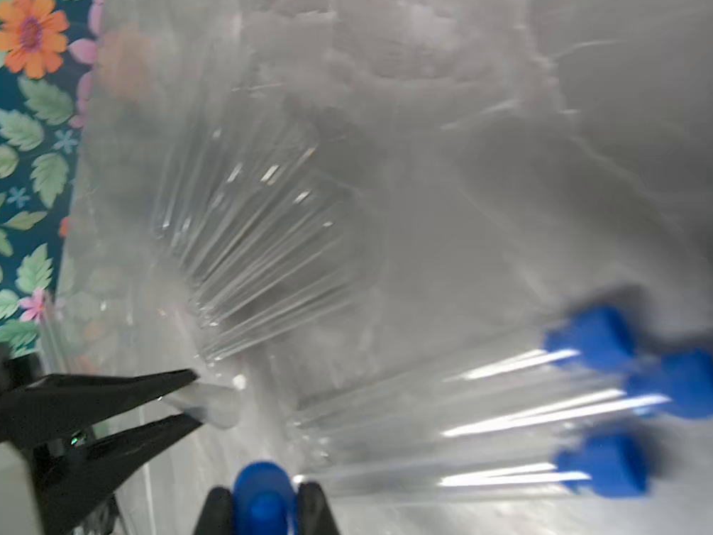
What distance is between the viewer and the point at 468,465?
0.190 m

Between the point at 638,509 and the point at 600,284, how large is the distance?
59 millimetres

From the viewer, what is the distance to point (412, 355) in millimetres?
208

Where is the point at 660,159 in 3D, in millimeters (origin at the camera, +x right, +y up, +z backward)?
(83, 29, -156)

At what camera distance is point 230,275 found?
302 mm

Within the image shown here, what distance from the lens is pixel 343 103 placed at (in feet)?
0.791

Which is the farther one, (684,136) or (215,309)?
(215,309)

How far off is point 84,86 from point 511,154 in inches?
25.11

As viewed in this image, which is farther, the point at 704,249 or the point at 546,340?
the point at 546,340

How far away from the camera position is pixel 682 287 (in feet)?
0.500

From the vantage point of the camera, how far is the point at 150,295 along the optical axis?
38.9 centimetres

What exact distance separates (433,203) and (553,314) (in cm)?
5.8

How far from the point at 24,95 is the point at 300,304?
0.568 m

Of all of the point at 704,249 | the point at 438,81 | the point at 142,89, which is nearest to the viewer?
the point at 704,249

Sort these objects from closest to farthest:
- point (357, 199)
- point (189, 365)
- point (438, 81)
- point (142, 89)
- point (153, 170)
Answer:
point (438, 81)
point (357, 199)
point (189, 365)
point (153, 170)
point (142, 89)

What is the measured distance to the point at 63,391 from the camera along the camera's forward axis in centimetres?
18.7

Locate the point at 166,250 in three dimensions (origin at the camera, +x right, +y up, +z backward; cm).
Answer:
(-15.6, 1.4, -37.1)

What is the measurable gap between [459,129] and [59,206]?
652 mm

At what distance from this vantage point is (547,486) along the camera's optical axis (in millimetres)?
173

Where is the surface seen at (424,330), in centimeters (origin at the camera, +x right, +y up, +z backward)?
(2.5, -2.3, -20.5)

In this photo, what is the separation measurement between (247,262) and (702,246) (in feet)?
0.688

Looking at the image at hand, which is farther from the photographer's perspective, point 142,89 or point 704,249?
point 142,89

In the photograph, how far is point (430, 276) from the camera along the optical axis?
204 millimetres
